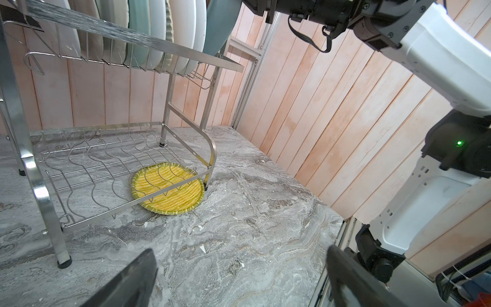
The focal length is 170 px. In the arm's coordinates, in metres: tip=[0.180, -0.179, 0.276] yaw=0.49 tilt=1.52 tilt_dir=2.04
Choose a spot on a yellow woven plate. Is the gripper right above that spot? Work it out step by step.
Yellow woven plate: pixel (157, 176)
Going straight down, the gripper lands: below the image
Offset right in the image ≈ -0.146 m
Offset up in the image ≈ 0.325 m
Image right, in the arm's axes = (cos(yaw), sin(yaw)) = (cos(0.49), sin(0.49)) = (0.882, 0.471)
Image up, in the arm's axes = (-sin(yaw), cos(yaw)) = (-0.471, 0.882)
Move = offset right · image right + offset up · image up = -0.146 · (0.882, 0.471) + 0.325 · (-0.471, 0.882) = (-0.282, 0.218) m
New position = tip + move = (0.180, -0.179) + (-0.282, 0.218) = (-0.102, 0.039) m
Length of the move = √((-0.282)² + 0.218²) = 0.356 m
Lined up (within 0.02 m)? 0.356 ≥ 0.02, so no
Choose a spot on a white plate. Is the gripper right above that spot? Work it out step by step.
White plate: pixel (183, 23)
Going straight down, the gripper lands: below the image
Offset right in the image ≈ -0.117 m
Offset up in the image ≈ 0.247 m
Image right, in the arm's axes = (cos(yaw), sin(yaw)) = (cos(0.49), sin(0.49)) = (0.882, 0.471)
Image up, in the arm's axes = (-sin(yaw), cos(yaw)) = (-0.471, 0.882)
Move = offset right · image right + offset up · image up = -0.117 · (0.882, 0.471) + 0.247 · (-0.471, 0.882) = (-0.220, 0.163) m
New position = tip + move = (0.180, -0.179) + (-0.220, 0.163) = (-0.040, -0.016) m
Length of the move = √((-0.220)² + 0.163²) = 0.274 m
Lined up (within 0.02 m)? 0.274 ≥ 0.02, so no
